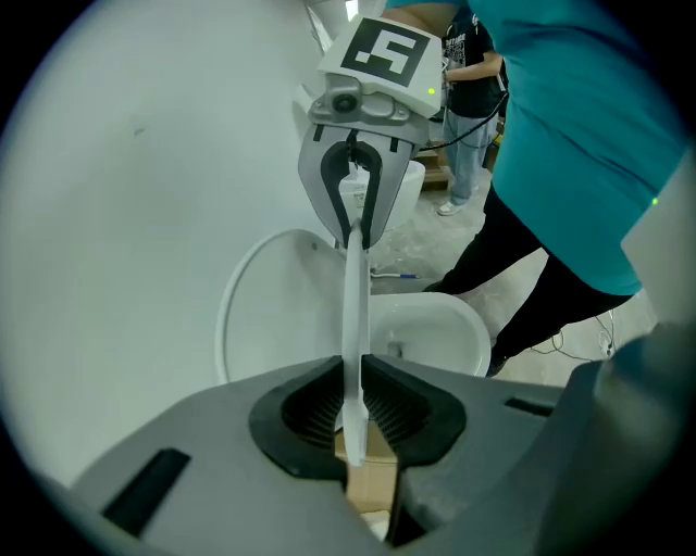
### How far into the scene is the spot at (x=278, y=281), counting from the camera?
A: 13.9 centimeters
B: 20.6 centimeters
B: 20.6 centimeters

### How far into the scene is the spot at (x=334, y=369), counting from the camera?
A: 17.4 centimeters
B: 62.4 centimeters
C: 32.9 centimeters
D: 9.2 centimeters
D: 9.2 centimeters

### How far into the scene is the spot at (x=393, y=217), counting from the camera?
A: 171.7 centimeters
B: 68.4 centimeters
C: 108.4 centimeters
C: 108.4 centimeters

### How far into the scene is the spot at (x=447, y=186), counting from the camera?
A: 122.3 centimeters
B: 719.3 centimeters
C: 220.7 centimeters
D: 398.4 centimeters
A: 122.3 centimeters

